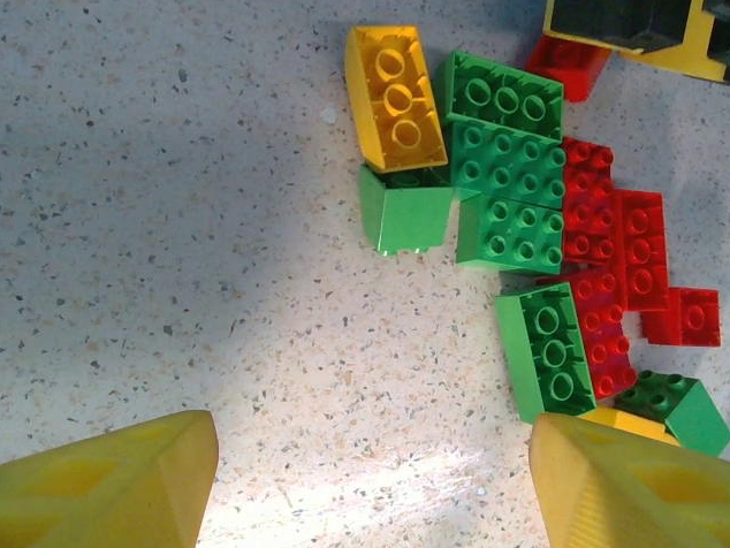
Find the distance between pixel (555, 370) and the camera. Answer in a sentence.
It's about 215 mm away.
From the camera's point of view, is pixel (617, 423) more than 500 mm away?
no
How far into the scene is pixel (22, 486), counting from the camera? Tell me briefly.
About 63 mm.
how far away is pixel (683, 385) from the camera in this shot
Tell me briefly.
Depth: 226 mm.
